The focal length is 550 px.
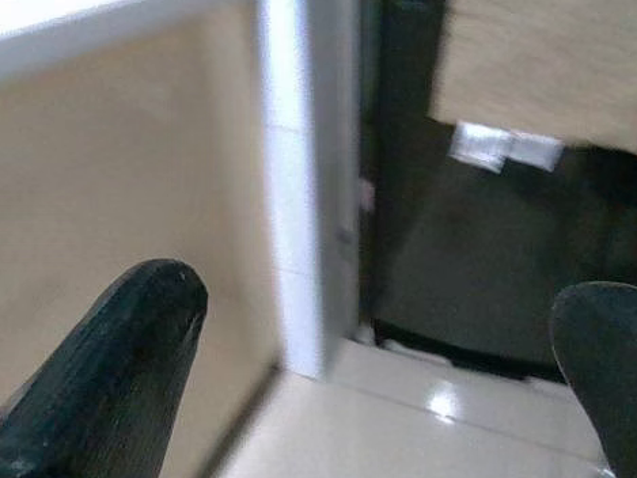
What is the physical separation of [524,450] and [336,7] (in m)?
0.78

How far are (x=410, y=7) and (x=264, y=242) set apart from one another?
1.425ft

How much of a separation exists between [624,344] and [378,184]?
3.106 ft

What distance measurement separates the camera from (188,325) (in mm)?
92

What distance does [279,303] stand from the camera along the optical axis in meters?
1.04

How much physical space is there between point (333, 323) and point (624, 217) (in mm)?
550

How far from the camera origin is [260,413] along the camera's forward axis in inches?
39.78

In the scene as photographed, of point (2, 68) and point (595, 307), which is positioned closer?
point (595, 307)

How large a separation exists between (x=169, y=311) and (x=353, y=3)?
0.82m

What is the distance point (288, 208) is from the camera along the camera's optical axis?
91.2cm

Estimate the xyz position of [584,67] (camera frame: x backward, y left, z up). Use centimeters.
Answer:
(-75.6, -37.2, 24.0)

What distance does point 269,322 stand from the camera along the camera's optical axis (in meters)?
1.02

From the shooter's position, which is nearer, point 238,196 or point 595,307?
point 595,307

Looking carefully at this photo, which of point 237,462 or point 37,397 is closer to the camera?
point 37,397

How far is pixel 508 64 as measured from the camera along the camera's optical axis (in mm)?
802

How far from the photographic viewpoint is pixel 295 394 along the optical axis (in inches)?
41.01

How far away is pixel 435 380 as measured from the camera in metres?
1.04

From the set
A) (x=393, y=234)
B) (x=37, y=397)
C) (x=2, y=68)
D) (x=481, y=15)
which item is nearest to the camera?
(x=37, y=397)

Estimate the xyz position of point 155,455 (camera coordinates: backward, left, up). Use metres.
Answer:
(-0.082, 0.024, -0.032)

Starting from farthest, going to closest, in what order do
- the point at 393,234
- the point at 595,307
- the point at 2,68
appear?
the point at 393,234
the point at 2,68
the point at 595,307

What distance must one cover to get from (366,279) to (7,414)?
3.587 ft

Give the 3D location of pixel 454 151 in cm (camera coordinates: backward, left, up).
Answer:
(-91.5, -22.7, 14.6)

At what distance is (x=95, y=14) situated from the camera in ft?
1.64
